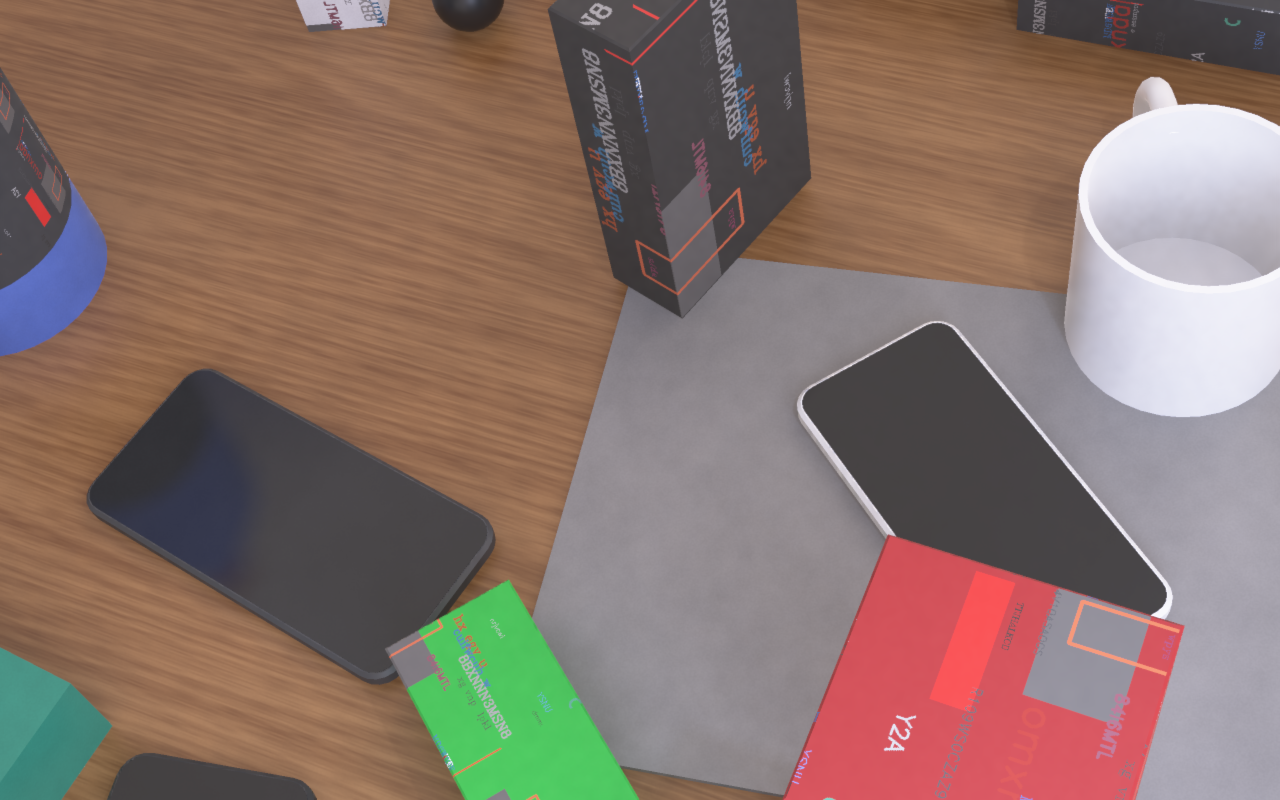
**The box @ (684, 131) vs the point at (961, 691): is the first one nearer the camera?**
No

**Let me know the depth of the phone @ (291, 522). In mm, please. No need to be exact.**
Roughly 702 mm.

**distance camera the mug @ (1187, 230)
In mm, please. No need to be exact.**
It's 715 mm away.

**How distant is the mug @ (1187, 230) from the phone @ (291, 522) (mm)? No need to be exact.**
I'd say 373 mm.

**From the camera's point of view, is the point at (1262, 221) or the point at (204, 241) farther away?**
The point at (204, 241).

